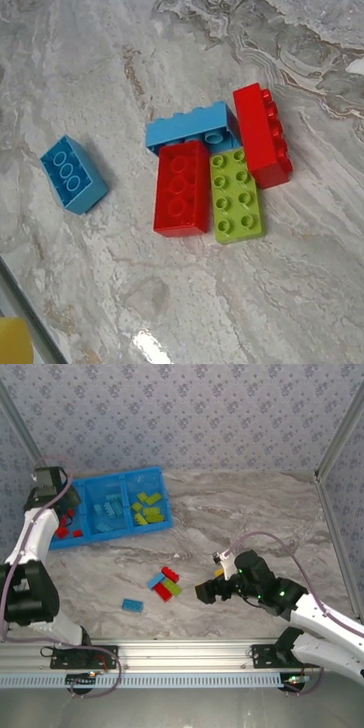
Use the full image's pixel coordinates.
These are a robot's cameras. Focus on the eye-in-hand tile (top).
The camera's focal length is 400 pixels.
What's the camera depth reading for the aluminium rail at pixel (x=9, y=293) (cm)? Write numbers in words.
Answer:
Thirty-three centimetres.
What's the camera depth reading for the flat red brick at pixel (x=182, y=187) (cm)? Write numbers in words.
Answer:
Twenty-eight centimetres.
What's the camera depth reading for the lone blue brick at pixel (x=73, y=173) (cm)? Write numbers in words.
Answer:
Thirty-two centimetres.
